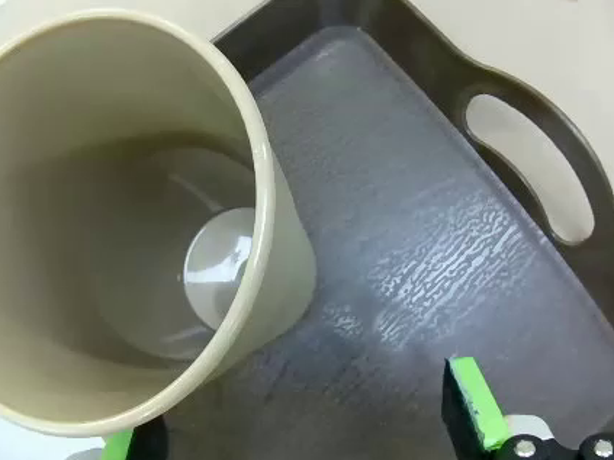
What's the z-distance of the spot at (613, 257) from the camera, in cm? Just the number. 23
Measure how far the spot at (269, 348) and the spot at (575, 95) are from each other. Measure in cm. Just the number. 21
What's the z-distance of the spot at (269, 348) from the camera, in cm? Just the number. 24
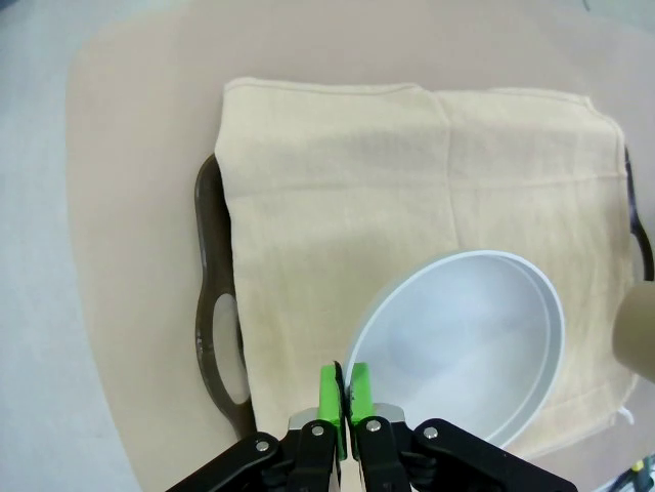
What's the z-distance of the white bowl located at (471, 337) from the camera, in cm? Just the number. 17
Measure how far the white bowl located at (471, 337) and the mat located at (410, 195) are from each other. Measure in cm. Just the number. 13
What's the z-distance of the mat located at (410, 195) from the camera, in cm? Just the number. 27
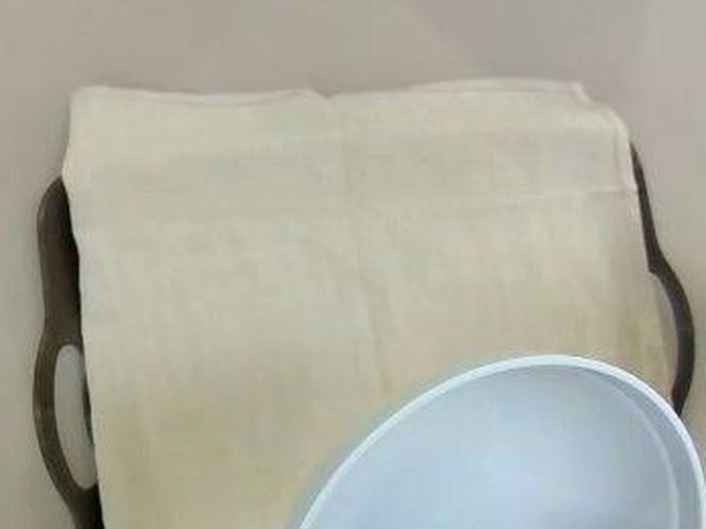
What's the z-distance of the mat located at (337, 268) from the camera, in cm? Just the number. 45
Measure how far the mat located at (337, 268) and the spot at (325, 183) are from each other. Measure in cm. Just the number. 5
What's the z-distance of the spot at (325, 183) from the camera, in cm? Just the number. 45
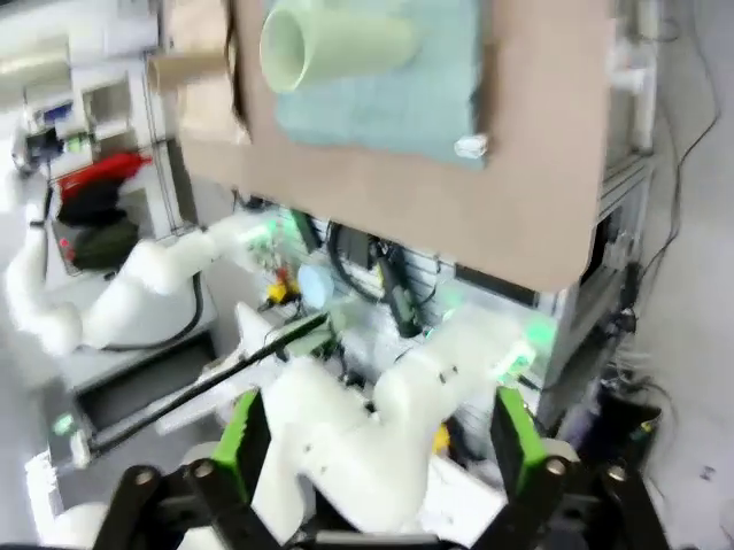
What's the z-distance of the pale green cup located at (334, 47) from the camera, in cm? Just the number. 36
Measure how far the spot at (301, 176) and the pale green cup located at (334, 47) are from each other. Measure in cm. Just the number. 38
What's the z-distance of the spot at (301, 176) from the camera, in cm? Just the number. 72
